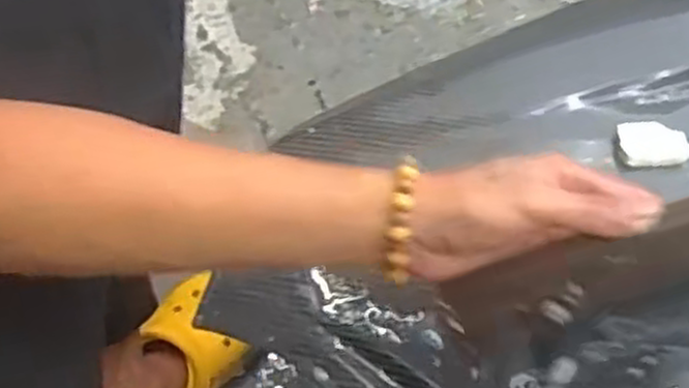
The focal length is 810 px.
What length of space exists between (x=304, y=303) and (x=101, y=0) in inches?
9.81

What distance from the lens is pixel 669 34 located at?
65.0cm

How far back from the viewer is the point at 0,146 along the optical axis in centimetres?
38.8

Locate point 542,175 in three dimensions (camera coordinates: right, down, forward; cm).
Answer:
(10.7, -1.0, 43.3)

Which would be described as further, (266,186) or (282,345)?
(282,345)

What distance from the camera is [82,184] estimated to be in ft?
1.320

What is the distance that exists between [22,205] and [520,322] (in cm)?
26.3

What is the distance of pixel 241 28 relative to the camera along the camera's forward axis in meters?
1.020

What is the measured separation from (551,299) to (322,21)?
66.0 centimetres

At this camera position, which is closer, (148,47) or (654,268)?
(654,268)

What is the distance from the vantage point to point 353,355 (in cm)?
54.5

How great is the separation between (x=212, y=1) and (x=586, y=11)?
0.515 m

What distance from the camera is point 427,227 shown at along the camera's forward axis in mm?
430

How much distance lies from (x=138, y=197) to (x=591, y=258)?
236mm

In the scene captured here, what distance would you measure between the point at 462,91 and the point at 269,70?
0.411 meters

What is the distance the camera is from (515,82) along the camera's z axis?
63.5cm

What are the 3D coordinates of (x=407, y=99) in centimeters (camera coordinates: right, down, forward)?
(4.9, -7.4, 63.7)

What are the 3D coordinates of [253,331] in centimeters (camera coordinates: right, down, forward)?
(-6.1, 9.3, 55.8)

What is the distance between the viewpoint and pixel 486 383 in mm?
530

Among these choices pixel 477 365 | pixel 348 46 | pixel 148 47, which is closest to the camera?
pixel 477 365

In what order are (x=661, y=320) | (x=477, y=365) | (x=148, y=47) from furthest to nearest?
1. (x=148, y=47)
2. (x=477, y=365)
3. (x=661, y=320)

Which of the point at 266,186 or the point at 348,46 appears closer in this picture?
the point at 266,186

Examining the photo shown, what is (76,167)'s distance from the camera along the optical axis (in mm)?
401
